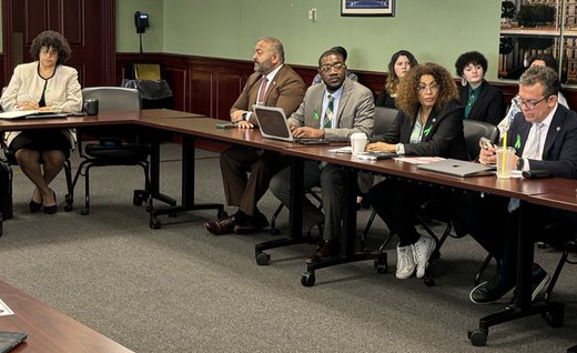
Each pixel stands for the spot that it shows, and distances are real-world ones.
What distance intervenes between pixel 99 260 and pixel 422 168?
2124 millimetres

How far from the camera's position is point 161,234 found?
6.88 m

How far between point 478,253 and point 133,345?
2.61 metres

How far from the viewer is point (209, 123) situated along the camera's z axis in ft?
23.9

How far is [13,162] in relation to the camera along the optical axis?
24.5ft

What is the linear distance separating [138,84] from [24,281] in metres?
5.30

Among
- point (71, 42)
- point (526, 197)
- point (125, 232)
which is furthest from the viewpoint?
point (71, 42)

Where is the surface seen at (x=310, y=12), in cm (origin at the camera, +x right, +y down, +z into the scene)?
(21, -155, 977)

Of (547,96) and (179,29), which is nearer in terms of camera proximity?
(547,96)

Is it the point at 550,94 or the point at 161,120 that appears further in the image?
the point at 161,120

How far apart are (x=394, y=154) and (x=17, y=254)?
2372 mm

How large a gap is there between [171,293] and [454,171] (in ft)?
5.35

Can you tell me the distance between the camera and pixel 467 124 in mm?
6403

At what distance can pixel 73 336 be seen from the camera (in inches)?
95.8

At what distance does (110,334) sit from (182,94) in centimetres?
699

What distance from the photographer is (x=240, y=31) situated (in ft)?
35.0

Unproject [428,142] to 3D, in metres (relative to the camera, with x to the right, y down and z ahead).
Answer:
(0.80, -0.19, 5.82)

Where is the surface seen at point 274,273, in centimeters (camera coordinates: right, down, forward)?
(-8, 56, 588)

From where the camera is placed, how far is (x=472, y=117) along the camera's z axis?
7.43 metres

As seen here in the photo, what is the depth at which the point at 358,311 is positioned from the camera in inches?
203

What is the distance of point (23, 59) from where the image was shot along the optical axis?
10.7m

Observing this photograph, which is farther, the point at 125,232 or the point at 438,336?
the point at 125,232

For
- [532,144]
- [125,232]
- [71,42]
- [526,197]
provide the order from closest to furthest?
[526,197] → [532,144] → [125,232] → [71,42]
